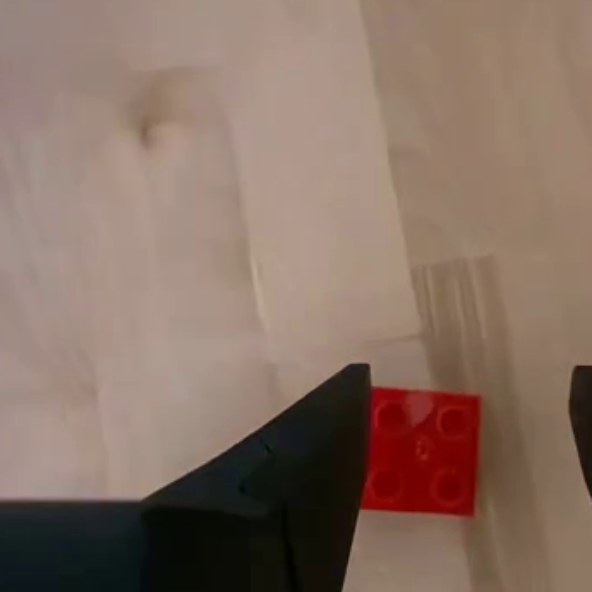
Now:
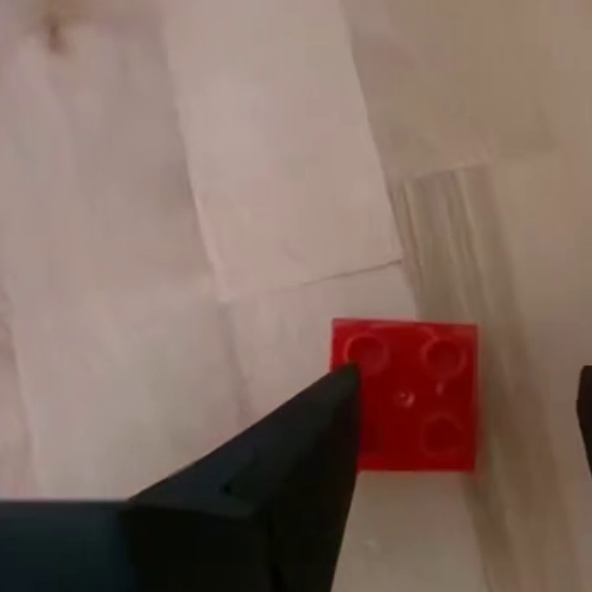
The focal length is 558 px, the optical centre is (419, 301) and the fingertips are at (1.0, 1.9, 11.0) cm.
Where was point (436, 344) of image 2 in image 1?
[448, 411]
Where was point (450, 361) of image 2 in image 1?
[458, 425]
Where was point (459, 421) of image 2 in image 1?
[462, 475]
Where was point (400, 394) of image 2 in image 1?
[417, 451]
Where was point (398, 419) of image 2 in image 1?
[415, 471]
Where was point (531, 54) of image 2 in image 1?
[533, 163]
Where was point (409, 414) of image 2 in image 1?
[423, 467]
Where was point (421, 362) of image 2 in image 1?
[435, 426]
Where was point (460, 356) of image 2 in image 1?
[466, 422]
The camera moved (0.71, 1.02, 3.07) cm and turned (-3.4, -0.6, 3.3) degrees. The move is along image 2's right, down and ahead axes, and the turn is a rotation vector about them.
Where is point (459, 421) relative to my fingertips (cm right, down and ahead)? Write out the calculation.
In image 1: (462, 475)
Lens distortion: small
Without the rotation = (462, 475) rotated by (3.4, 0.6, -3.3) degrees = (476, 437)
Shift in x = 476 - 459 = 17 px
Pixels from centre = 476 - 419 = 57 px
Depth = (focal length * move right - pixels from centre * move ahead) / shift = (558 * 0.71 - 57 * 3.07) / 17 = (396.18 - 174.99) / 17 = 221.19 / 17 = 13.0 cm
Right of the camera = (x - centre x) * depth / focal length = (459 - 419) * 13.0 / 558 = 0.9 cm
Down from the camera = (y - centre y) * depth / focal length = (421 - 301) * 13.0 / 558 = 2.8 cm
Offset = (right, down, depth) - fingertips = (0.9, 2.8, 13.0) - (1.0, 1.9, 11.0) = (-0.1, 0.9, 2.0) cm
Between the fingers? no
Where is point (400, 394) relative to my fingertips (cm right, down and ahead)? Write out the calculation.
In image 1: (417, 451)
Lens distortion: small
Without the rotation = (417, 451) rotated by (3.4, 0.6, -3.3) degrees = (430, 416)
Shift in x = 430 - 400 = 30 px
Pixels from centre = 430 - 419 = 11 px
Depth = (focal length * move right - pixels from centre * move ahead) / shift = (558 * 0.71 - 11 * 3.07) / 30 = (396.18 - 33.77) / 30 = 362.41 / 30 = 12.1 cm
Right of the camera = (x - centre x) * depth / focal length = (400 - 419) * 12.1 / 558 = -0.4 cm
Down from the camera = (y - centre y) * depth / focal length = (394 - 301) * 12.1 / 558 = 2.0 cm
Offset = (right, down, depth) - fingertips = (-0.4, 2.0, 12.1) - (1.0, 1.9, 11.0) = (-1.4, 0.1, 1.1) cm
Between the fingers? maybe
